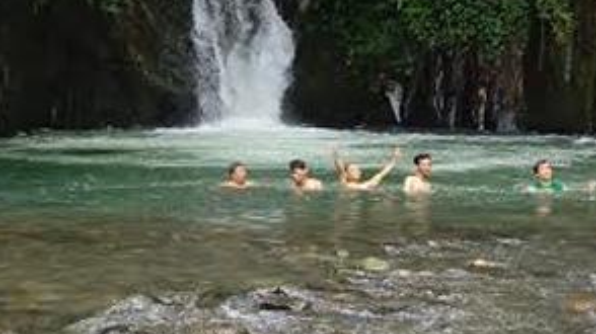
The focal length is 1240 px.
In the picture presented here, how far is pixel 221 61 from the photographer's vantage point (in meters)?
23.8

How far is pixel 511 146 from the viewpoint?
1927cm

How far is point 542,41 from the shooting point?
72.2 feet

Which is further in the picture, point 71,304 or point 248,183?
point 248,183

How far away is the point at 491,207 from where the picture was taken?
12.5 meters

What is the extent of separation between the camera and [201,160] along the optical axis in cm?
1674

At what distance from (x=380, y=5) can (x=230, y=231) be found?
552 inches

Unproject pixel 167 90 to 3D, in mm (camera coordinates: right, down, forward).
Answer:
(-2419, -1425, 22769)

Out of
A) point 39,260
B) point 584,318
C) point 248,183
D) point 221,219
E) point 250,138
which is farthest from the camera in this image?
point 250,138

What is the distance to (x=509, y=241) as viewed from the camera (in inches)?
410

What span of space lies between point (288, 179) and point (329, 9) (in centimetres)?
1029

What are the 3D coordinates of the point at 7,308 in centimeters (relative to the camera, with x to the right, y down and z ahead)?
(-178, 87, 752)

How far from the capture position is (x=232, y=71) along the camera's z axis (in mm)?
23928

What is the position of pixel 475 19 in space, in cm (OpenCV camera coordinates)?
(326, -274, 2313)

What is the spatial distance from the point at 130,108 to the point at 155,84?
2.16ft

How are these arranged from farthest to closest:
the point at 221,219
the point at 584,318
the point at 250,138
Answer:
the point at 250,138
the point at 221,219
the point at 584,318

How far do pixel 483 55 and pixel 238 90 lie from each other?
15.4 feet

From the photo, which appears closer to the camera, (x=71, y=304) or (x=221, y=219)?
(x=71, y=304)

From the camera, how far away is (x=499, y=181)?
48.1 ft

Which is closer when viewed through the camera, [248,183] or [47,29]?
[248,183]

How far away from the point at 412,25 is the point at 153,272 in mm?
15715

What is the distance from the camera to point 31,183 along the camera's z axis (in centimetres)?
1397

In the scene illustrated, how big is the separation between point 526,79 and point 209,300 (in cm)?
1540
